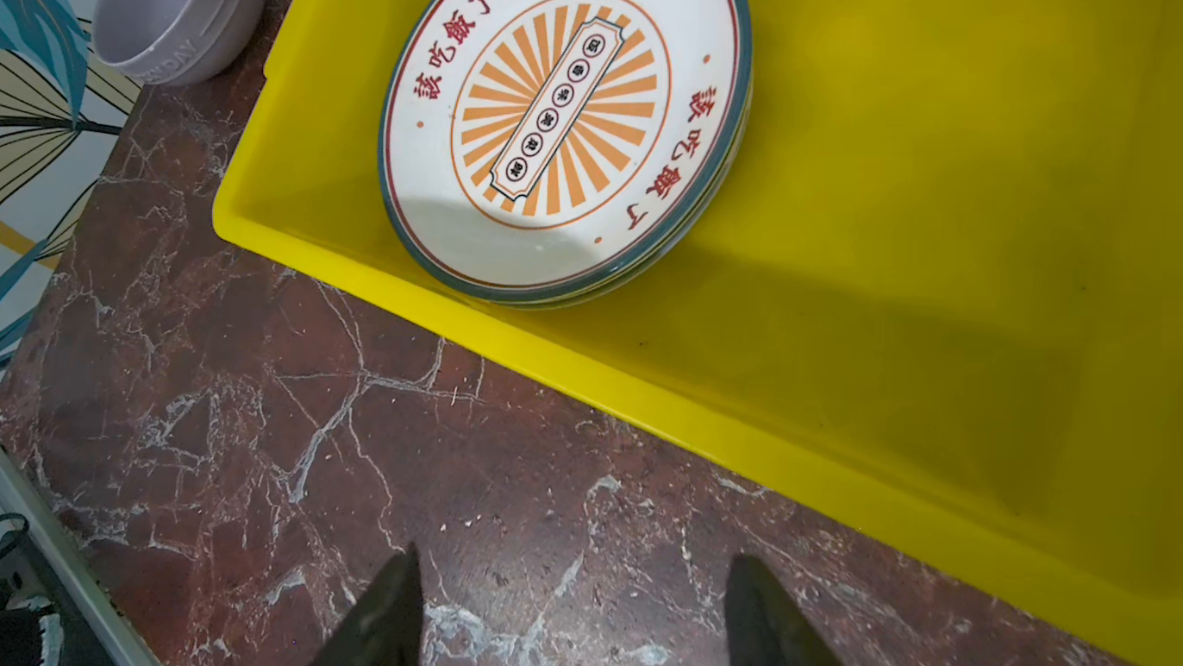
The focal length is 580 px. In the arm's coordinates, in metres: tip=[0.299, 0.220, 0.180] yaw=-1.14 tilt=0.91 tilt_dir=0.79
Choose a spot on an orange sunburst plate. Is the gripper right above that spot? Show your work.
Orange sunburst plate: pixel (566, 103)
Spot straight below the gripper: (732, 522)
Offset right in the image ~ -0.057 m
Offset up in the image ~ 0.183 m
Image right, in the arm's axes = (cos(yaw), sin(yaw)) = (cos(-1.14), sin(-1.14)) = (0.418, -0.909)
Image up, in the arm's axes = (-sin(yaw), cos(yaw)) = (0.909, 0.418)
Move = offset right * image right + offset up * image up = -0.057 * (0.418, -0.909) + 0.183 * (0.909, 0.418) = (0.143, 0.128) m
Goal = tip + move = (0.299, 0.220) + (0.143, 0.128) = (0.442, 0.348) m
Distance to move = sqrt(0.143**2 + 0.128**2) = 0.192 m
Lined up (within 0.02 m)? 0.192 >= 0.02, so no
